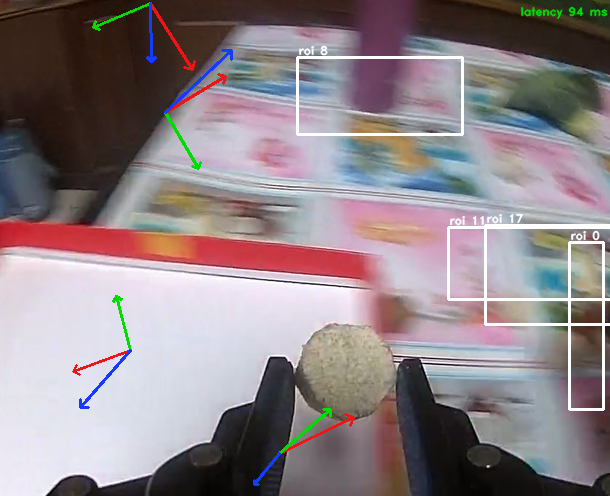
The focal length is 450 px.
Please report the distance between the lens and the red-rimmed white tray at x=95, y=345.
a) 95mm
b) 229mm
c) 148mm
b) 229mm
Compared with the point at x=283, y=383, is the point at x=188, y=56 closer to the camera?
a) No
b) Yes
a) No
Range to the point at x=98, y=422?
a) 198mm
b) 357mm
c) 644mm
a) 198mm
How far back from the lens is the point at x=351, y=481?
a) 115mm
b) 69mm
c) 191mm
c) 191mm
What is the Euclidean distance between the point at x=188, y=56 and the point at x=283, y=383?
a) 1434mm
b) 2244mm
a) 1434mm
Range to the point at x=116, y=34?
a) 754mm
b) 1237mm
b) 1237mm
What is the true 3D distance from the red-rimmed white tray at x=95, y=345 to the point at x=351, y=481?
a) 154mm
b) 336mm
a) 154mm
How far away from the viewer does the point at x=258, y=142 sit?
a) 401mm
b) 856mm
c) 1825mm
a) 401mm
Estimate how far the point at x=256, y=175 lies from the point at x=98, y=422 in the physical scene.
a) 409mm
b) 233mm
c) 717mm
b) 233mm
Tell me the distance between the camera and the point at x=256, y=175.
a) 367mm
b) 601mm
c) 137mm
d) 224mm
a) 367mm
